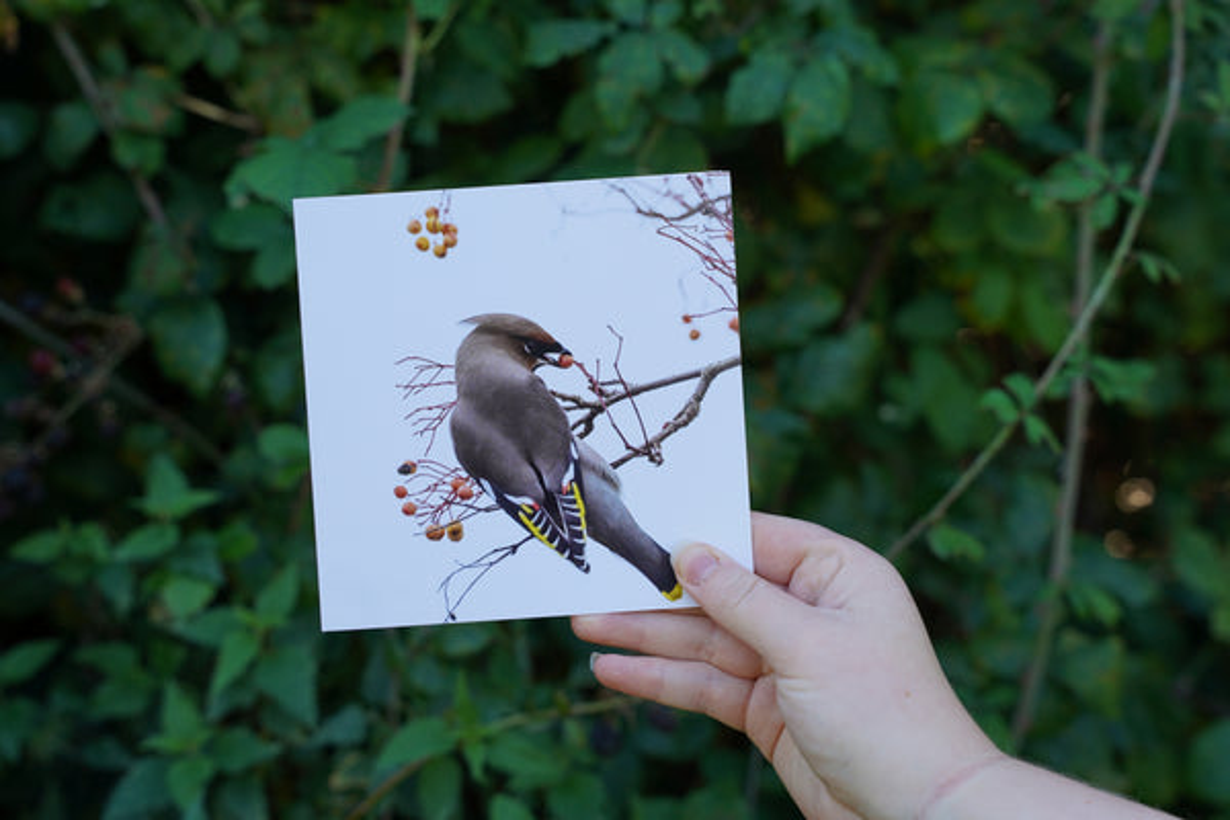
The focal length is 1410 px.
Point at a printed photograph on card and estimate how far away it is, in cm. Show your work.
Position in the image: (521, 398)
Edges: (320, 583), (730, 201)
Apparent size = sqrt((730 - 320)**2 + (583 - 201)**2) = 560 px
Actual size ~ 18.5 cm
Distance from the camera = focal length * actual size / apparent size = 1410 * 18.5 / 560 = 46.6 cm
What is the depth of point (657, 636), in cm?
50.8
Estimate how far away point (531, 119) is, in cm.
65.2
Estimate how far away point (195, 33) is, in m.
0.57
